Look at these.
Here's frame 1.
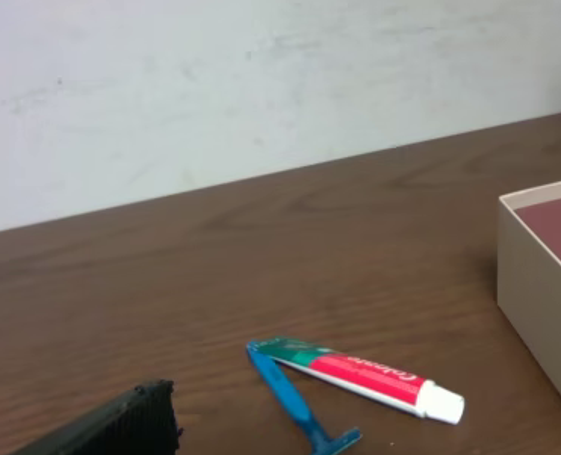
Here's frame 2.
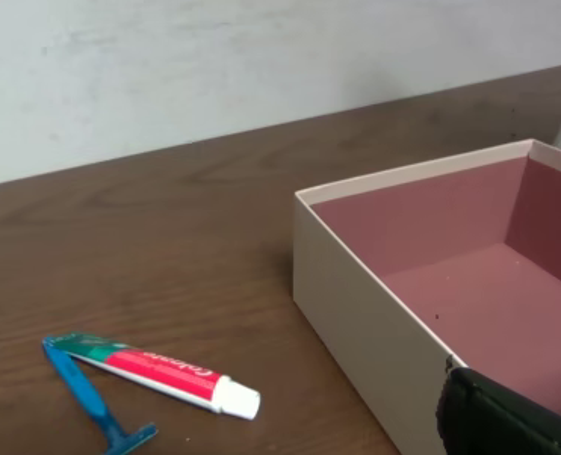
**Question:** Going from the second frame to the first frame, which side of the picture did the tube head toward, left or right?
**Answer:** right

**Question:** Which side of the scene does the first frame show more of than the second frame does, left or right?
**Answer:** left

